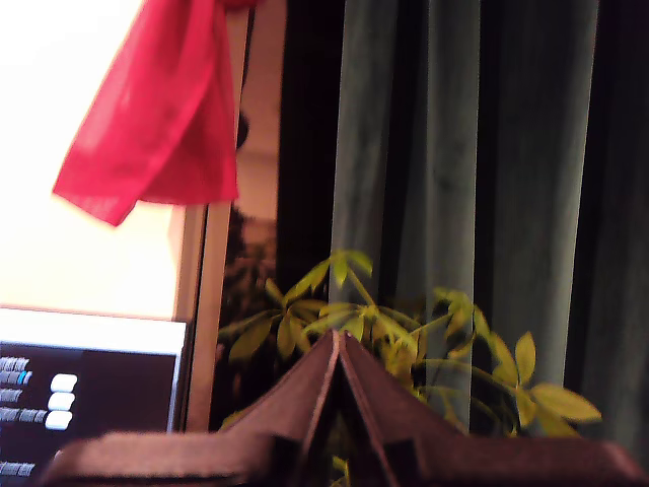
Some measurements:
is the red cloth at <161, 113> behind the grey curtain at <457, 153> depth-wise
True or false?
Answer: false
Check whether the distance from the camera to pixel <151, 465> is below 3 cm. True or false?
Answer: false
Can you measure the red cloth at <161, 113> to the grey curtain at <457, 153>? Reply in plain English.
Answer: In the real scene, the red cloth at <161, 113> and the grey curtain at <457, 153> are separated by 31.5 cm, point to point.
